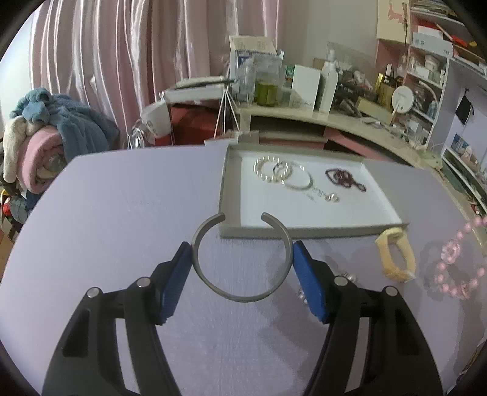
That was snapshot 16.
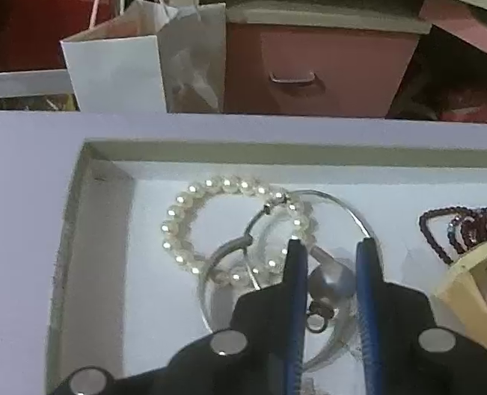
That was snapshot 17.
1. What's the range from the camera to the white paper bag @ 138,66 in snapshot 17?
47.5 centimeters.
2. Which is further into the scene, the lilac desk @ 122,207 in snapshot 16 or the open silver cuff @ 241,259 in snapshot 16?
The lilac desk.
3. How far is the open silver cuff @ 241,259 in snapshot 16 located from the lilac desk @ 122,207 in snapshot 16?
19.8 centimeters.
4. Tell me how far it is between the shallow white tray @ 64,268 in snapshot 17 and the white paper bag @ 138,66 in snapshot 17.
33.6 centimeters.
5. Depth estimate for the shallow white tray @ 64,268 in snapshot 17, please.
18.8 centimeters.
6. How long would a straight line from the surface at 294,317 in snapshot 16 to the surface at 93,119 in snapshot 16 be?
117.5 centimeters.
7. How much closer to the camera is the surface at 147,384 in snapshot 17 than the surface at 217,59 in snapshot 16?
66.8 centimeters.
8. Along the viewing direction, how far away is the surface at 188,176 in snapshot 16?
30.5 centimeters.
